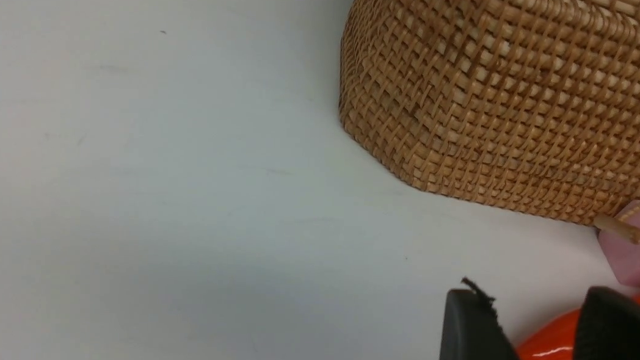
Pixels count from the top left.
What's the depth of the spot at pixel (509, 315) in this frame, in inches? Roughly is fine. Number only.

11

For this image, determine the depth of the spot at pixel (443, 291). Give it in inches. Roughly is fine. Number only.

10

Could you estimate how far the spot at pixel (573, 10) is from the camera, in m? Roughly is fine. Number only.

0.24

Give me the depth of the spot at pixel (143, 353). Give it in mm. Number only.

202

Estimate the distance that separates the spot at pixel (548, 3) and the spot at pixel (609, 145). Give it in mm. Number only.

93

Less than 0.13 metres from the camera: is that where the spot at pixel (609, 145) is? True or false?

false

